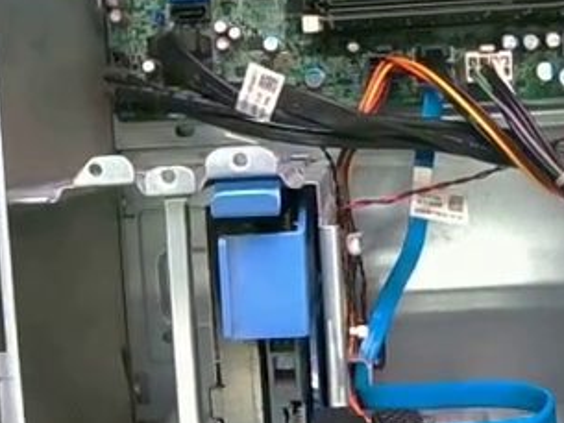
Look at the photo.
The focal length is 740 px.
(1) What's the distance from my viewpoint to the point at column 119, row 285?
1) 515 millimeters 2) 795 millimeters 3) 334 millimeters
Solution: 3)
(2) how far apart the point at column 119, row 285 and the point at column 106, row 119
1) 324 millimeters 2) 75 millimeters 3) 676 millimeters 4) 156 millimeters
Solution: 2)
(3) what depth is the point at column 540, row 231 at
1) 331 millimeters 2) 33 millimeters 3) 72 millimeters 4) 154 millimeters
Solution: 1)
